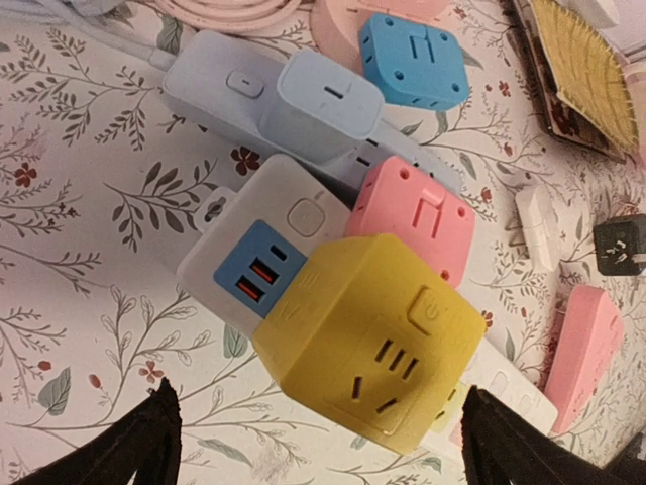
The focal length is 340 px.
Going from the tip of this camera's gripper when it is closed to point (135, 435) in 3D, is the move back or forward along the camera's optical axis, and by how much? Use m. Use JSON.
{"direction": "back", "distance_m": 0.027}

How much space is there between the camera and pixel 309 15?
0.651 ft

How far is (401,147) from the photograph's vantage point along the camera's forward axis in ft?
0.591

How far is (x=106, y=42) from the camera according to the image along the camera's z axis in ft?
0.507

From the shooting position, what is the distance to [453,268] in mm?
164

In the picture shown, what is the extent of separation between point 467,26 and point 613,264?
0.281 metres

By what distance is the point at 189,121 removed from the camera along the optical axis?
170 millimetres

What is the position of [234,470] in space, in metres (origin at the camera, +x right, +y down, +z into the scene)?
(-0.049, 0.134, 0.163)

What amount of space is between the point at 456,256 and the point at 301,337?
4.05 inches

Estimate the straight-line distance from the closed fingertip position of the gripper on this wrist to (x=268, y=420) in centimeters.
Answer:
9.8

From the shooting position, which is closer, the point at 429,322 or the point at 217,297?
the point at 429,322

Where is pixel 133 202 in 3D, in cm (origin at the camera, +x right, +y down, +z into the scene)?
(-9.6, -1.8, 15.9)

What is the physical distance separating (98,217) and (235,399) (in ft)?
0.394

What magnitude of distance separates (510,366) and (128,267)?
9.44 inches

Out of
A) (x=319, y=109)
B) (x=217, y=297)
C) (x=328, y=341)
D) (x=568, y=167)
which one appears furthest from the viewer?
(x=568, y=167)

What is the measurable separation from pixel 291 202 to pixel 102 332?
118 millimetres

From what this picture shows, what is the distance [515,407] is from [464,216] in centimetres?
14.8

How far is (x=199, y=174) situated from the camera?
171 mm

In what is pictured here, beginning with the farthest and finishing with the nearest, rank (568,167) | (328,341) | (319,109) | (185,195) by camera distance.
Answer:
(568,167) > (185,195) > (319,109) > (328,341)

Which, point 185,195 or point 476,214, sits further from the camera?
point 476,214

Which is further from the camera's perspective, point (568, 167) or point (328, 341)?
point (568, 167)

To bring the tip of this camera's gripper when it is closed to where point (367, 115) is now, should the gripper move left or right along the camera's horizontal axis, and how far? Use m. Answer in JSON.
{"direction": "right", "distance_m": 0.018}

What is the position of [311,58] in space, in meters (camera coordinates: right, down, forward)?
(-0.003, -0.069, 0.121)

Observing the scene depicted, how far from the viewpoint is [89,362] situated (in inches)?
5.66

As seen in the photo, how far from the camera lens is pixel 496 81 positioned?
254 millimetres

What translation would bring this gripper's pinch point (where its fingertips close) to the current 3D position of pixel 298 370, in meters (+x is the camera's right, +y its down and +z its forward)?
(-0.007, -0.015, -0.002)

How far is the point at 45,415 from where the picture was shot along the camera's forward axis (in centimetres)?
13.0
